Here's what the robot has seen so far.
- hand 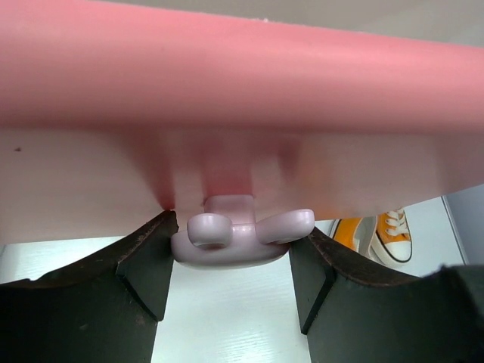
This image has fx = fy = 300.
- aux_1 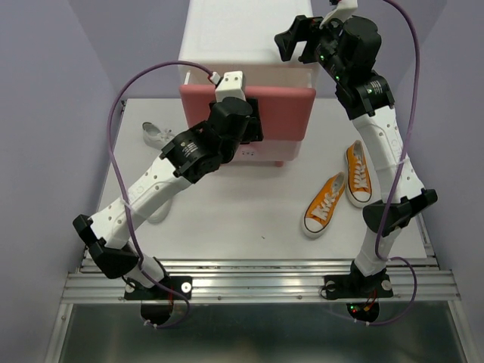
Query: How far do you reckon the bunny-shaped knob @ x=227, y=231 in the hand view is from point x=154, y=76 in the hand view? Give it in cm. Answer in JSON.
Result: {"answer_cm": 6.2}
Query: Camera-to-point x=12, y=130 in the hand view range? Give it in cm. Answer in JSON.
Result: {"answer_cm": 6.6}
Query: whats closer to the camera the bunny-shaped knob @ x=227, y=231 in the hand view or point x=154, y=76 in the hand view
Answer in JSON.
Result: {"answer": "point x=154, y=76 in the hand view"}
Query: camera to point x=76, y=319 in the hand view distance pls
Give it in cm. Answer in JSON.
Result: {"answer_cm": 6.0}
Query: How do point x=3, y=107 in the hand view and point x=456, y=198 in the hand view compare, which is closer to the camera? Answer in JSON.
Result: {"answer": "point x=3, y=107 in the hand view"}
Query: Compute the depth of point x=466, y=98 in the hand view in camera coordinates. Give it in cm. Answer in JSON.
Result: {"answer_cm": 8.7}
